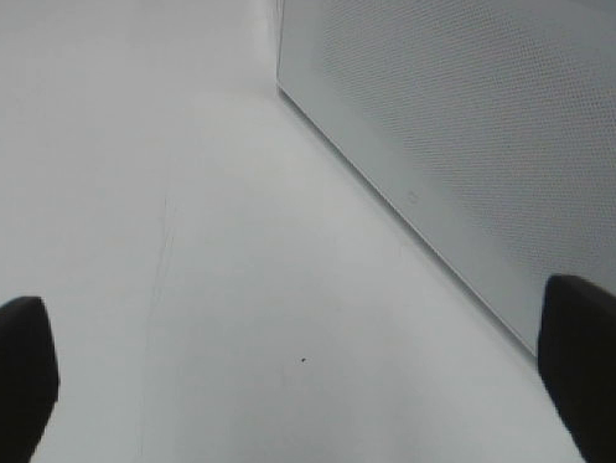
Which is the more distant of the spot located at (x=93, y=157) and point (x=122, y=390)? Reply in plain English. The spot located at (x=93, y=157).
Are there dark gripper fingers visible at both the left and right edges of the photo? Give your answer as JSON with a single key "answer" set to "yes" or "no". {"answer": "yes"}
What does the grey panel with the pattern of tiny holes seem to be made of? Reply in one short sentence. It seems to be made of perforated metal.
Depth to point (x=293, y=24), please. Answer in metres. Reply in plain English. Close to 0.437 meters.
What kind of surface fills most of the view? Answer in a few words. A plain, pale grey surface
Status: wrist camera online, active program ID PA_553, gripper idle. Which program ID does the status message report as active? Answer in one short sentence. The active program ID is PA_553.
